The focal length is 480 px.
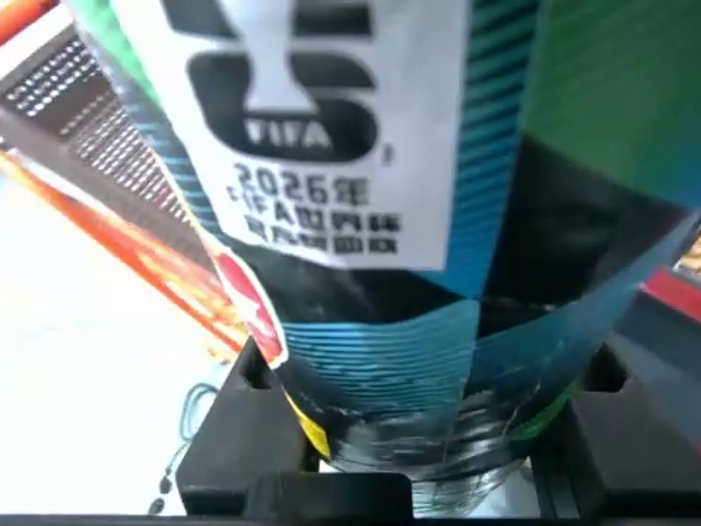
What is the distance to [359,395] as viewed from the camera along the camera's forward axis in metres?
0.064

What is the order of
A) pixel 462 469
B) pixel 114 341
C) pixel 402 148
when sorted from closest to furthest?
pixel 402 148 < pixel 462 469 < pixel 114 341

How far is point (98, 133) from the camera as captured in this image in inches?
21.04

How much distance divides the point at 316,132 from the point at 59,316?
152.3 cm

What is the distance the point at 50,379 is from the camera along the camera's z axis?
4.172ft

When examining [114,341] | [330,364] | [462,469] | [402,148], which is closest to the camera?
[402,148]

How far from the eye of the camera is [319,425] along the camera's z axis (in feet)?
0.247

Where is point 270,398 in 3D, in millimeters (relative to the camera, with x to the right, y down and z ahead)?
(-14, 24, 86)

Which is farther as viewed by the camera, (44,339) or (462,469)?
(44,339)

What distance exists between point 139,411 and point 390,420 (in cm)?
130.3

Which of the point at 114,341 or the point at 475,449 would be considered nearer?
the point at 475,449

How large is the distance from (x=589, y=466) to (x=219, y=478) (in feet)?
0.184

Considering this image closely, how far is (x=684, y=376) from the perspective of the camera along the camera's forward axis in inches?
37.15

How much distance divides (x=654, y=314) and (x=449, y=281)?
1.157 metres

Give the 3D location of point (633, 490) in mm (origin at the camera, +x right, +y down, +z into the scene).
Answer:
(41, 33, 66)

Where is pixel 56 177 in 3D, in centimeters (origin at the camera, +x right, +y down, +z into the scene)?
(-26.0, -7.6, 44.4)

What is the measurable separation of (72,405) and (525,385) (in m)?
1.416

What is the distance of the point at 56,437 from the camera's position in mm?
1206

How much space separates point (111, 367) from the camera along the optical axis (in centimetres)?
126.7

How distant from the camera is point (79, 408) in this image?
123.2cm

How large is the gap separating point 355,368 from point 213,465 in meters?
0.031

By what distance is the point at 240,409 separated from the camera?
0.084 m

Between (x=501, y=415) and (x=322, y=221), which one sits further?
(x=501, y=415)
